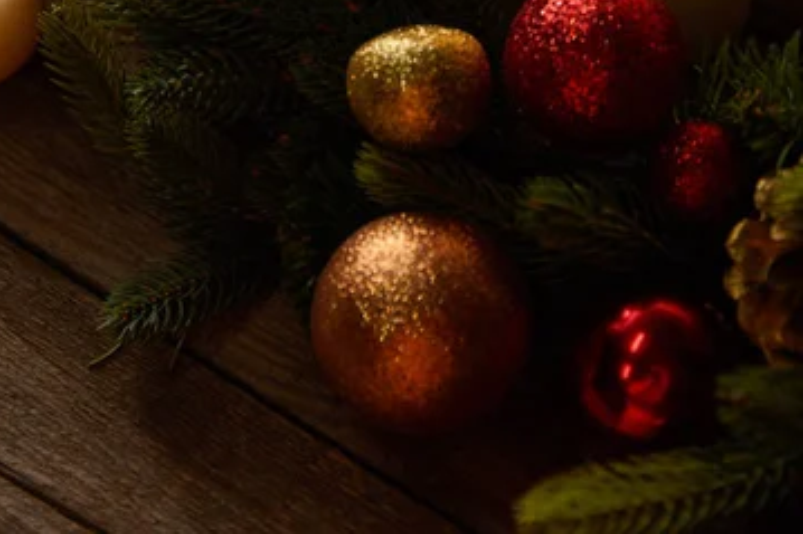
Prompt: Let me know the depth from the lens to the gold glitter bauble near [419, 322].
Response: about 80.1 centimetres

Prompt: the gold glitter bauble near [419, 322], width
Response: about 6.0 centimetres

